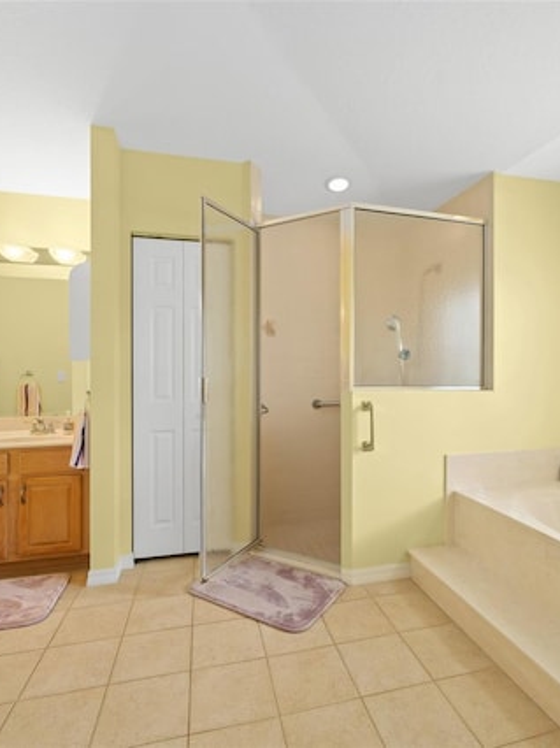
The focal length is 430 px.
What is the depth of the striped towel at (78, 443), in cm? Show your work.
Edge pixels: (83, 410), (78, 469)
Physical size ~ 34.5 cm
Apparent size = sqrt((83 - 78)**2 + (469 - 410)**2) = 59 px
Depth = focal length * physical size / apparent size = 430 * 34.5 / 59 = 251.4 cm
